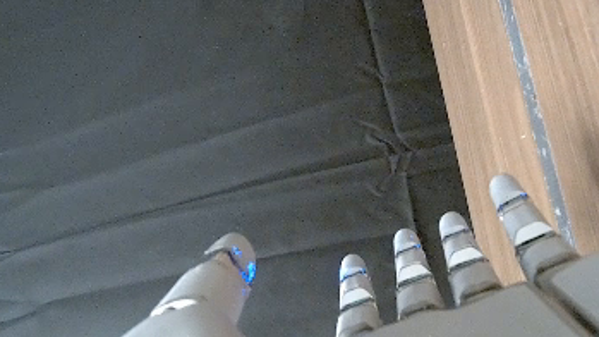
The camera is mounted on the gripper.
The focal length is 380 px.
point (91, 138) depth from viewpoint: 68.3 centimetres
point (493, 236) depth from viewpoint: 38.0 centimetres
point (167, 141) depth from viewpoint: 64.8 centimetres
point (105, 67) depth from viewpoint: 71.7 centimetres
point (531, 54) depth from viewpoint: 23.3 centimetres
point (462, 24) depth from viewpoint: 38.1 centimetres
